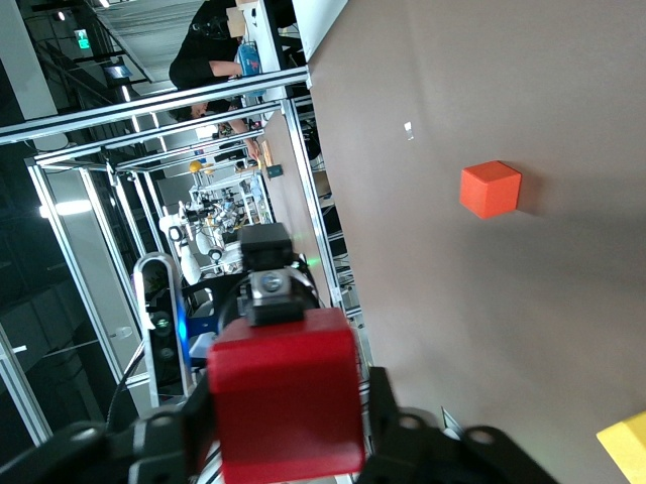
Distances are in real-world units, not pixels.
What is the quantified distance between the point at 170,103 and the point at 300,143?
0.840m

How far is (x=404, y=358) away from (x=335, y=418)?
1032 millimetres

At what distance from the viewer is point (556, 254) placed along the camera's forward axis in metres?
0.436

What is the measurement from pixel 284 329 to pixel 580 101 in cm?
36.4

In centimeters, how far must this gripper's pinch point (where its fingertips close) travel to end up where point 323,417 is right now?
2.8

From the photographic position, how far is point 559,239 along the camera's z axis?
0.425 metres

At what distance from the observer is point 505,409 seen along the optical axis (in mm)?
640

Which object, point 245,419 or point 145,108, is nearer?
point 245,419

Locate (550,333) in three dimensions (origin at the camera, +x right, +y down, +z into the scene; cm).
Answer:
(28.0, 11.1, 48.1)

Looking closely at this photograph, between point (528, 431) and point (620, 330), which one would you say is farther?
point (528, 431)

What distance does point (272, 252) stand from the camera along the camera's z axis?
0.209 metres

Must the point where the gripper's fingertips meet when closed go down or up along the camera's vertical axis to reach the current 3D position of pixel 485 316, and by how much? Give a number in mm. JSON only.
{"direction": "down", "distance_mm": 56}

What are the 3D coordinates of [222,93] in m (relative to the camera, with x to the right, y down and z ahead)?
(-0.336, -0.491, 1.267)

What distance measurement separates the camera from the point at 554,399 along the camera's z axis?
508mm

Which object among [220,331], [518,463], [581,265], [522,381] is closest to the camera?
[518,463]

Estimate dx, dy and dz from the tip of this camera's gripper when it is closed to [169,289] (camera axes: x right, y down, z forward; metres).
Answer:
(-0.105, -0.026, 0.124)

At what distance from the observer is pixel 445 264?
70.5 cm

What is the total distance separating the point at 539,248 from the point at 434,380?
0.562 meters

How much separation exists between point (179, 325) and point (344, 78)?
32.04 inches

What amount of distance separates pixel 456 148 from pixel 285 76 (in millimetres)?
905

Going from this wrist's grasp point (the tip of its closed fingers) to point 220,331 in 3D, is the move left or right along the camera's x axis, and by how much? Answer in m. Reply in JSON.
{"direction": "left", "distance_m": 0.059}

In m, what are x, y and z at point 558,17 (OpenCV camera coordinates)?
(0.212, -0.206, 0.353)

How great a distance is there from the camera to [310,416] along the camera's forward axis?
0.451 ft

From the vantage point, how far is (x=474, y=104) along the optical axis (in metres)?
0.499

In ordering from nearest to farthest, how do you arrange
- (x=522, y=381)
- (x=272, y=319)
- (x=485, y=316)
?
(x=272, y=319)
(x=522, y=381)
(x=485, y=316)

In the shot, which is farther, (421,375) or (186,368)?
(421,375)

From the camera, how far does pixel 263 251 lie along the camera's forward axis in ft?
0.681
